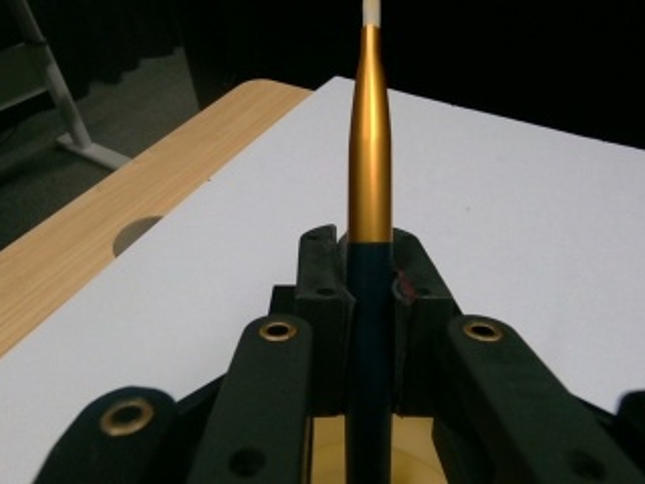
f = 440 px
depth diff point column 563, row 228 - point column 462, row 301 (cm) ... 3.9
true distance point column 41, row 111 to point column 462, row 301 (cm) ... 205.4
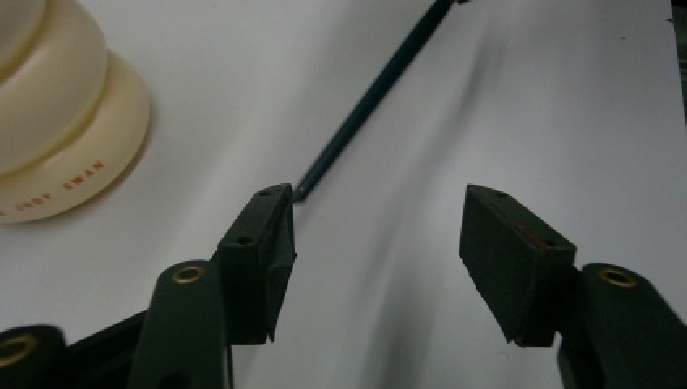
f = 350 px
true distance point column 339, row 313 to the shaft near column 373, row 93 (cm) ... 11.5
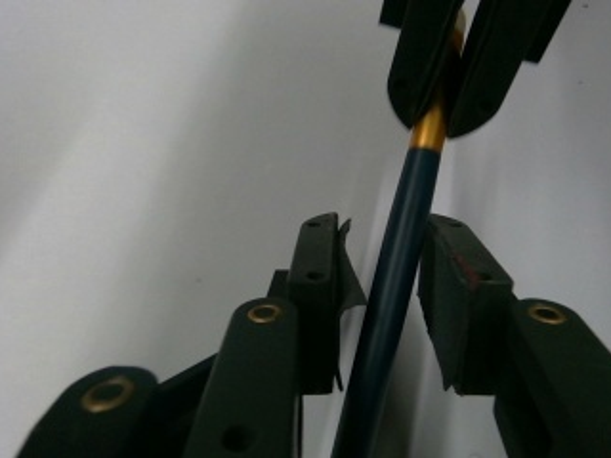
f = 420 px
true distance the blue pencil near column 394, row 277 to point column 37, row 327 (cm) ... 10.5
